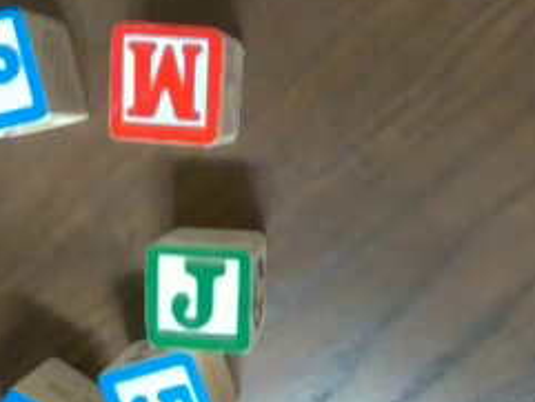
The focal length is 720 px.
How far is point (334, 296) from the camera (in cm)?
23.0
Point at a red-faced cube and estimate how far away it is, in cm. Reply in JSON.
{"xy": [176, 63], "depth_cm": 18.8}
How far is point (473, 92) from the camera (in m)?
0.21
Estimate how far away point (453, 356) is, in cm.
23.1
